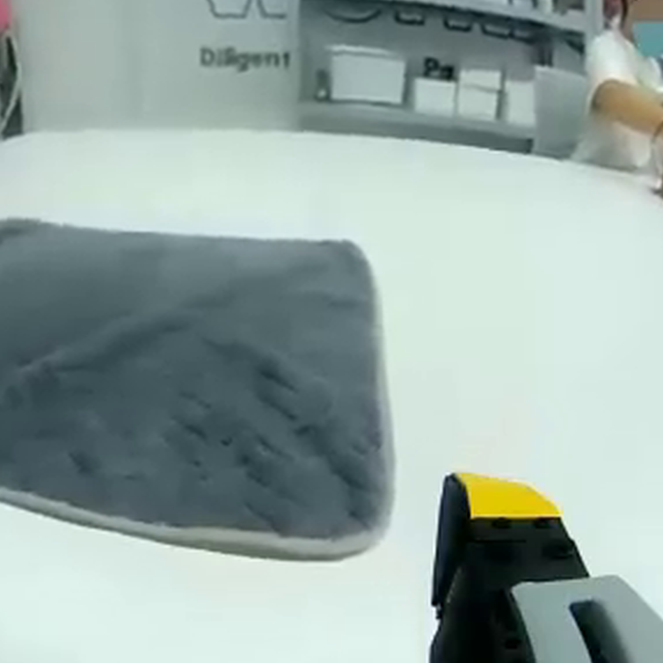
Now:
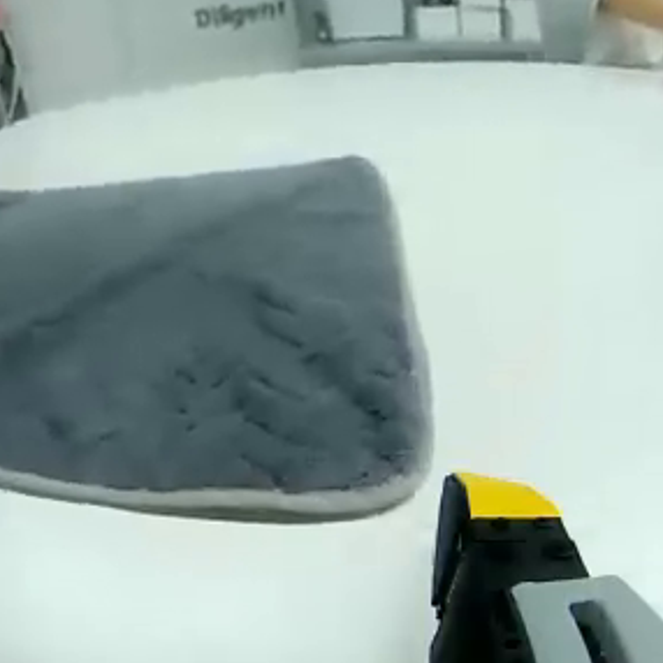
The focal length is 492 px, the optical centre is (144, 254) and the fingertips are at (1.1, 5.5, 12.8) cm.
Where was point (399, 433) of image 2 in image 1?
[367, 500]
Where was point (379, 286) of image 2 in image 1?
[360, 370]
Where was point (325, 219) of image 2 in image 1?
[321, 301]
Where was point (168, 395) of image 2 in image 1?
[182, 447]
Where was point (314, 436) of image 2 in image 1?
[301, 495]
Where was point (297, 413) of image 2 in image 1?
[289, 474]
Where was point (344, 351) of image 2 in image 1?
[328, 426]
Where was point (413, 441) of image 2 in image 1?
[377, 507]
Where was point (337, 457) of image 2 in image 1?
[318, 513]
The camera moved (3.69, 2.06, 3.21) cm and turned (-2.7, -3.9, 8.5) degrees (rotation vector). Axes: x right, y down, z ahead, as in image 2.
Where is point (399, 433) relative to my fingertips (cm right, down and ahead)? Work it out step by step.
In image 1: (367, 500)
Lens distortion: too large to triangulate
Depth by eye ≈ 14.3 cm
Right of the camera ≈ 8.6 cm
Down from the camera ≈ 6.1 cm
From the fingertips = (right, down, depth) - fingertips = (8.6, 6.1, 14.3) - (1.1, 5.5, 12.8) = (7.5, 0.6, 1.5) cm
If I closed now, would that point be between the fingertips? no
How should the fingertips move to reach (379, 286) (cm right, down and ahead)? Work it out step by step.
In image 1: (360, 370)
Lens distortion: too large to triangulate
Depth by eye ≈ 22.4 cm
Right of the camera ≈ 11.6 cm
Down from the camera ≈ 1.6 cm
From the fingertips = (right, down, depth) - fingertips = (11.6, 1.6, 22.4) - (1.1, 5.5, 12.8) = (10.5, -3.9, 9.6) cm
If I closed now, would that point be between the fingertips? no
